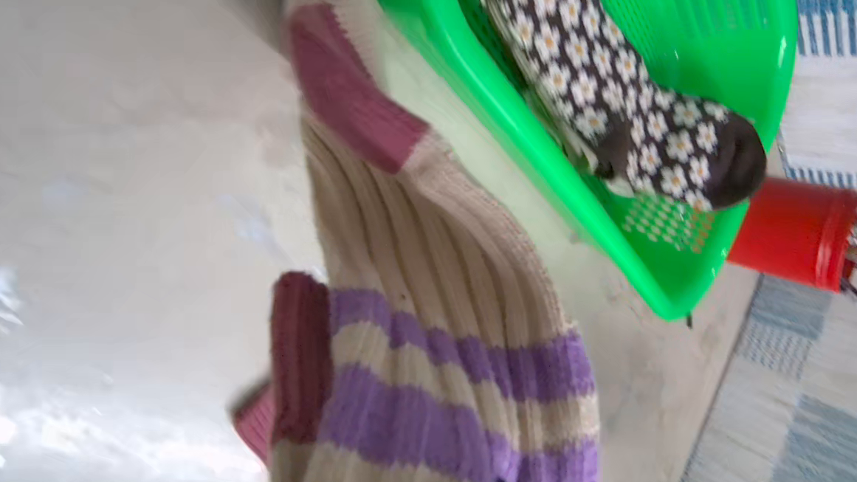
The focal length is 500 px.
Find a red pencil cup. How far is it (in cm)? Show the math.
Location: (792, 241)
Edges: (783, 277), (809, 184)
Size in the image = √((809 − 783)² + (277 − 184)²) = 97 px
Real size ≈ 9.8 cm
Distance from the camera = focal length × real size / size in the image = 500 × 9.8 / 97 = 50.5 cm
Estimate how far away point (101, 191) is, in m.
0.193
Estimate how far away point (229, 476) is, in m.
0.250
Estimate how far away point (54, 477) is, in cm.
20.1
